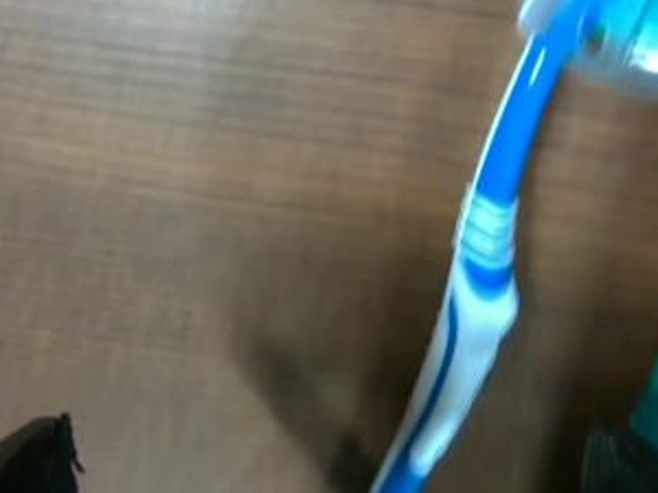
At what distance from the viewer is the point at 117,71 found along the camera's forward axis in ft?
0.384

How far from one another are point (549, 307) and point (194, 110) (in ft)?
0.223

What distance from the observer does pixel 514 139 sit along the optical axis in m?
0.099

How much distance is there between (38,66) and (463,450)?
0.338 ft

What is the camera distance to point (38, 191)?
13.0 centimetres

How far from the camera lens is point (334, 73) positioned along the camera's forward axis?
11.0 centimetres

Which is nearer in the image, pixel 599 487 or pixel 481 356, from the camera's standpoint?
pixel 599 487

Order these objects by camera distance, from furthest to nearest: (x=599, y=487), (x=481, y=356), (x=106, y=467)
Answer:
(x=106, y=467) → (x=481, y=356) → (x=599, y=487)

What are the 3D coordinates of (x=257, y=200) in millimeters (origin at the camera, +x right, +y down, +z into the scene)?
(-12, -8, 122)

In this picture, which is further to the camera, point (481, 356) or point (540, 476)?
point (540, 476)

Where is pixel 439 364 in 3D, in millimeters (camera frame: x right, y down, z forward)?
(18, 19, 116)

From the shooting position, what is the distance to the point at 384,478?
131 millimetres

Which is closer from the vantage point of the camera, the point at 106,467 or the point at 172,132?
the point at 172,132

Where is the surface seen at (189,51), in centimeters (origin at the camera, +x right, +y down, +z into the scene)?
(-2.2, -3.2, 11.3)

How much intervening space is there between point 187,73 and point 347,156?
0.029 meters

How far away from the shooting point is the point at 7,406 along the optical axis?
0.504 ft

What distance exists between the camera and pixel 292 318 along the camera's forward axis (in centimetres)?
13.1

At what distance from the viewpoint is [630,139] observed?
106 mm

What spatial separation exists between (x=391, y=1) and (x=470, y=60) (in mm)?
15

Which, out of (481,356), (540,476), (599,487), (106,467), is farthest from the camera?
(106,467)

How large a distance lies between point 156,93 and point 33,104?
2.3 centimetres

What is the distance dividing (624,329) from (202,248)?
0.074 meters

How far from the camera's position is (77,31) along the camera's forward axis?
0.378 ft
